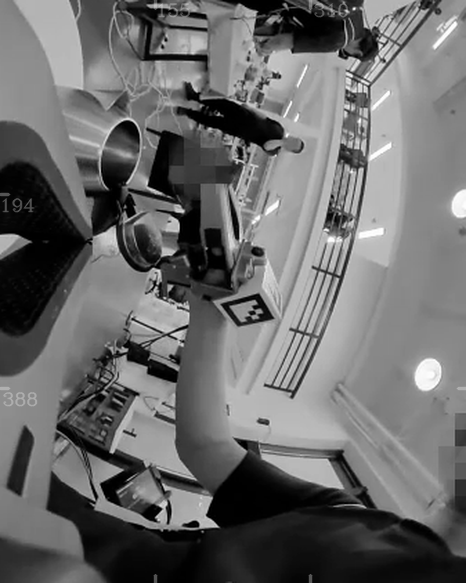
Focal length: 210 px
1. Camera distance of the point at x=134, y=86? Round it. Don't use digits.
One hundred seven centimetres
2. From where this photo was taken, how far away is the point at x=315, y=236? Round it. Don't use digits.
Four hundred twenty-seven centimetres
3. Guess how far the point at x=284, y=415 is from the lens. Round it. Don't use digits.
Four hundred thirty-seven centimetres
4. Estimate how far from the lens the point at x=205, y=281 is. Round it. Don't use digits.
Twenty-seven centimetres
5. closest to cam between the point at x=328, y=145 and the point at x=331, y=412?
The point at x=328, y=145
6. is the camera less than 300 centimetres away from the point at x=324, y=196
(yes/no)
No
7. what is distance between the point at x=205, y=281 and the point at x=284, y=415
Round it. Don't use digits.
Five hundred two centimetres
